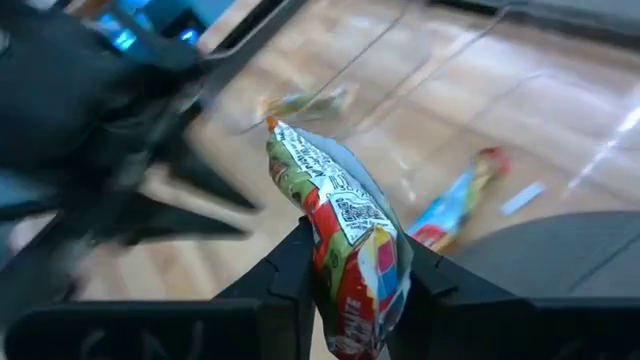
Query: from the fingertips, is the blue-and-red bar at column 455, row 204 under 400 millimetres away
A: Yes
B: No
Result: A
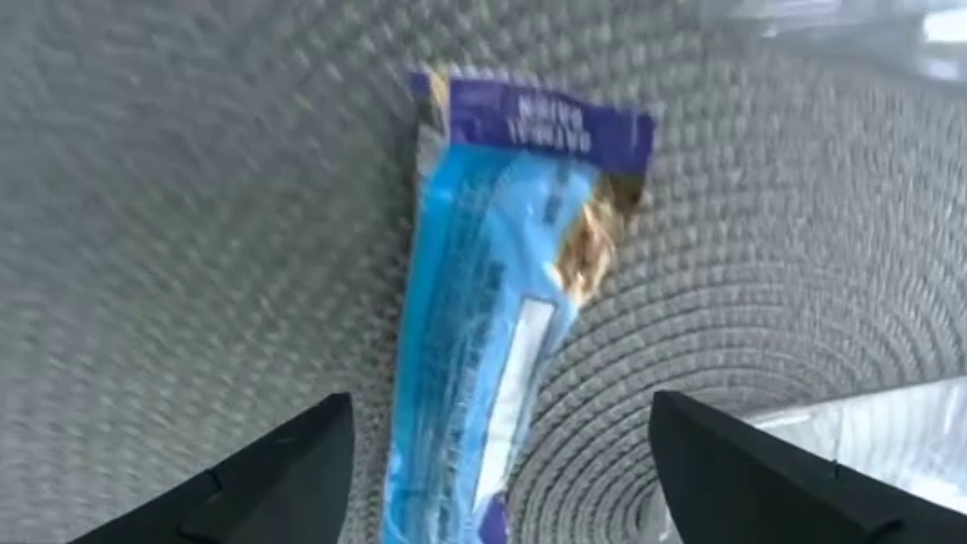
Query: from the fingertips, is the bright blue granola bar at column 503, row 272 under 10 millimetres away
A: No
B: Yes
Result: A
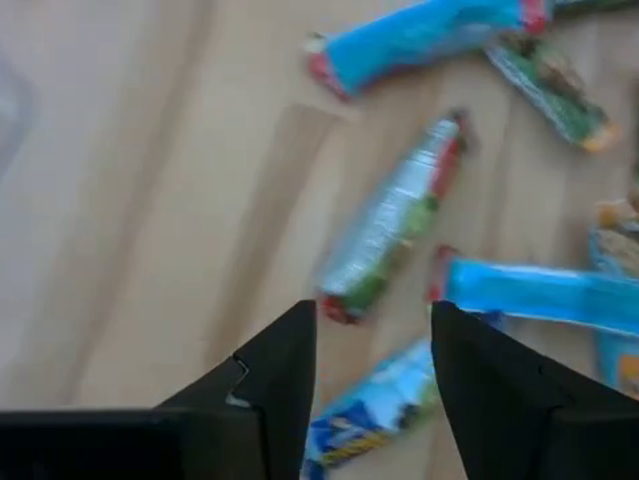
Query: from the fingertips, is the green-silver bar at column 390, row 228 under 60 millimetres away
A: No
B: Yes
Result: A
